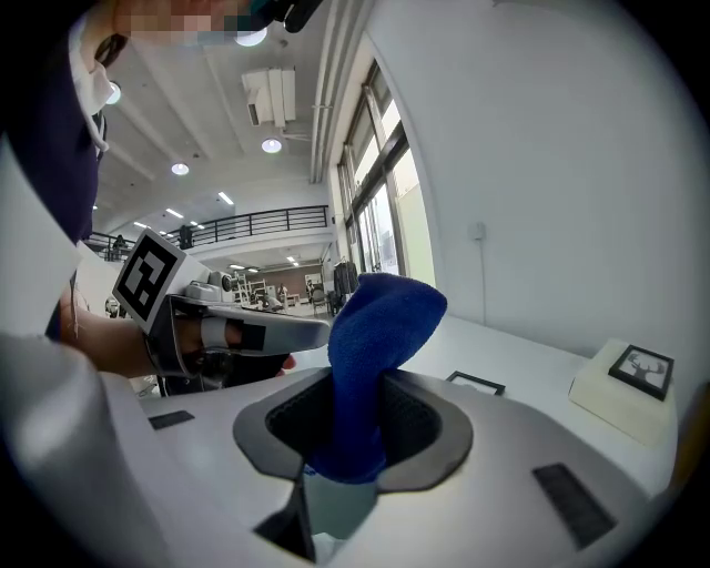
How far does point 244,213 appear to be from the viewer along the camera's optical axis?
4.075 metres

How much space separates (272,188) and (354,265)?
336.3 centimetres

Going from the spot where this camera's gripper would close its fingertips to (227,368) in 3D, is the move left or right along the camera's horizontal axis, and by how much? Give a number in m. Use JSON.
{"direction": "left", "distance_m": 0.098}

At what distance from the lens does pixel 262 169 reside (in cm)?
383.6

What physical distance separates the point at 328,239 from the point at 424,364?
4744 mm

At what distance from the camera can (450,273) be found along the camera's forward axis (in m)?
1.002

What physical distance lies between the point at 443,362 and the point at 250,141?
547.3cm

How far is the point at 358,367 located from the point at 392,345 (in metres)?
0.023

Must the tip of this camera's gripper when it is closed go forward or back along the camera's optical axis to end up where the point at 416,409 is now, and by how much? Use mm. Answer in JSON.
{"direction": "back", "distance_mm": 46}

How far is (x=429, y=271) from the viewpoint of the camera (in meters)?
1.651

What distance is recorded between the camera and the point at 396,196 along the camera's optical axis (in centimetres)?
205.1

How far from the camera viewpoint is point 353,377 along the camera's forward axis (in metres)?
0.089

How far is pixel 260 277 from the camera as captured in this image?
5.010 meters

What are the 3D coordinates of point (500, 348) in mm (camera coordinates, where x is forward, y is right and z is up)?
(489, 547, -244)

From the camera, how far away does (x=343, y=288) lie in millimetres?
3617

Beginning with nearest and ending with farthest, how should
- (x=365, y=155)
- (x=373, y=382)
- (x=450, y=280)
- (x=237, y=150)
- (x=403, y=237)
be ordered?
(x=373, y=382)
(x=450, y=280)
(x=403, y=237)
(x=365, y=155)
(x=237, y=150)

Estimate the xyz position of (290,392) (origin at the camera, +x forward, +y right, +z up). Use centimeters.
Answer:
(6.6, -3.0, -5.0)

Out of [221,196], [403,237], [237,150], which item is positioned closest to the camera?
[403,237]

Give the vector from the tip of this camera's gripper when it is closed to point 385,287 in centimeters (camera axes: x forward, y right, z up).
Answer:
(0.0, 2.6, 5.1)

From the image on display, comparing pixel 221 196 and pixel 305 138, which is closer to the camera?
pixel 305 138

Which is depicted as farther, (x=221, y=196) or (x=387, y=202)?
(x=221, y=196)

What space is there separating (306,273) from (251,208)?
2.591 metres

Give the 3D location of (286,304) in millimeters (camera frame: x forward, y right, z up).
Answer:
(4989, -2140, -640)

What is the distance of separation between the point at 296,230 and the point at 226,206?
221.0 centimetres

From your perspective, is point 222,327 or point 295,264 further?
point 295,264

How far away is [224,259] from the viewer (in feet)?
13.870

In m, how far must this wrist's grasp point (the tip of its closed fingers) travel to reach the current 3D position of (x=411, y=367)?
0.522
